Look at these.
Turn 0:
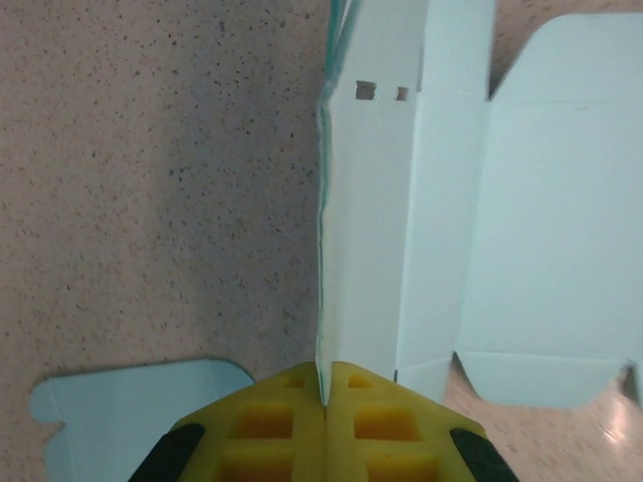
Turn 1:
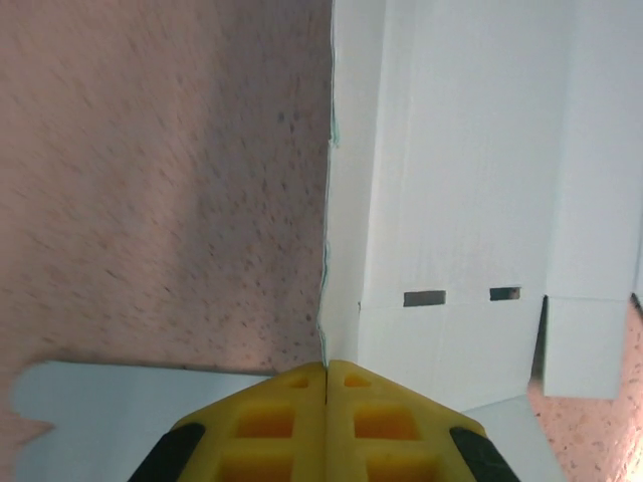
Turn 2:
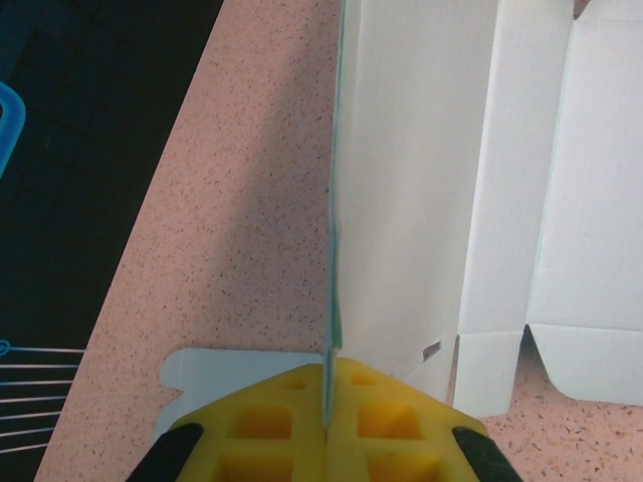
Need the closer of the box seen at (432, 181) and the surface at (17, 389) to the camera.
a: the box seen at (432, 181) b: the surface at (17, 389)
a
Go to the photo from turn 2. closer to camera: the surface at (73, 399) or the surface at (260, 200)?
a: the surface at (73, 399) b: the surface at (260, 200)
b
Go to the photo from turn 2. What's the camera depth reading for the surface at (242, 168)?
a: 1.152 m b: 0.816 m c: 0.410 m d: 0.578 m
c
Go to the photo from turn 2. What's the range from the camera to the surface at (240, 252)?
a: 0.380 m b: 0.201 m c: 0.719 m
a
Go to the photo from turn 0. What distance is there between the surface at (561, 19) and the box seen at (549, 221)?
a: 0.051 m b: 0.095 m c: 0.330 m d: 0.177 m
b
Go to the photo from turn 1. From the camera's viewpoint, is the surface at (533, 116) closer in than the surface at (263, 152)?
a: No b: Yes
b
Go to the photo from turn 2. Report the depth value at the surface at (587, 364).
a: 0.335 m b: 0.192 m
b
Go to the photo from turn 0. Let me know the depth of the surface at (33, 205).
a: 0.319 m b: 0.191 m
a
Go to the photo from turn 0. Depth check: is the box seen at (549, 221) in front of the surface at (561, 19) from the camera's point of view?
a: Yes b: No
b
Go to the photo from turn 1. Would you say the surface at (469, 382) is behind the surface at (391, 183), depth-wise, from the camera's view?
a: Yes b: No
a
